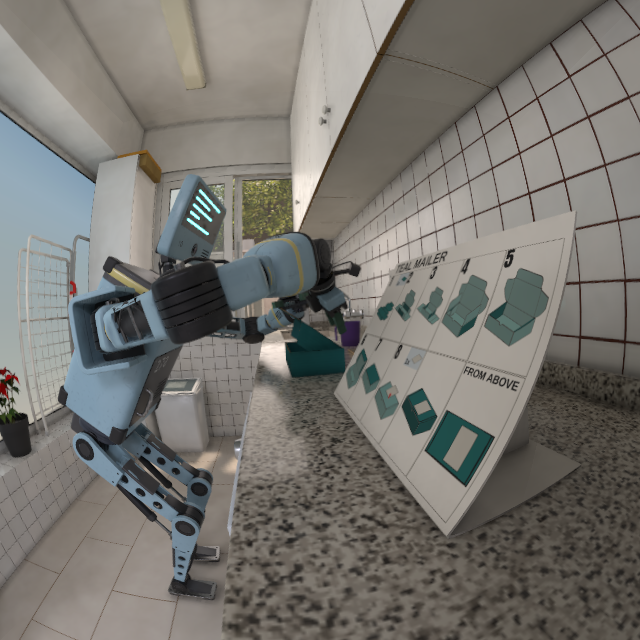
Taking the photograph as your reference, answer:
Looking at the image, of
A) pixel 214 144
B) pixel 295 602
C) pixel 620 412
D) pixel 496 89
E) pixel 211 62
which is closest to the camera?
pixel 295 602

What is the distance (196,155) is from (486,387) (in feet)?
9.063

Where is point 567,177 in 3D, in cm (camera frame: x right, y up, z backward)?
(48.5, 27.9, -37.7)

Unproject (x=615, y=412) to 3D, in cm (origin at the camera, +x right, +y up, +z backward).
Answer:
(47.4, -14.8, -27.8)

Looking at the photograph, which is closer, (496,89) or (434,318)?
(434,318)

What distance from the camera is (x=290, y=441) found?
0.383 m

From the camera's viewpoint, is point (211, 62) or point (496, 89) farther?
point (211, 62)

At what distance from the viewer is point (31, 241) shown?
3.847 feet

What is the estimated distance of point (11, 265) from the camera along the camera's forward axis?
3.292 feet

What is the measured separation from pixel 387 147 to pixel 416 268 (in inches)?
25.68

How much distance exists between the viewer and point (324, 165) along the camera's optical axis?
102.6 cm

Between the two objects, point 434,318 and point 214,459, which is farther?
point 214,459

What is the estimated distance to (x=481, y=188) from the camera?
64.6cm

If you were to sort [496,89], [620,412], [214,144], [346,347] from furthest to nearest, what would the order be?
[214,144] → [346,347] → [496,89] → [620,412]

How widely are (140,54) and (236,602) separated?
8.224 feet

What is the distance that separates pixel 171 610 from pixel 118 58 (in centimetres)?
303.1

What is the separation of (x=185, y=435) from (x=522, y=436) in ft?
7.352

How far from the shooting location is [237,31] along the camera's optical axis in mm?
1155

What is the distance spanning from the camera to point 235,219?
2.325 meters

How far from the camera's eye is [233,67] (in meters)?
1.509

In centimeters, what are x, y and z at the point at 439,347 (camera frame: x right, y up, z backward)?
(13.9, -3.2, -31.9)

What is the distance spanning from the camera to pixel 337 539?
189 mm

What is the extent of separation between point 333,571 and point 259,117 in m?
2.990
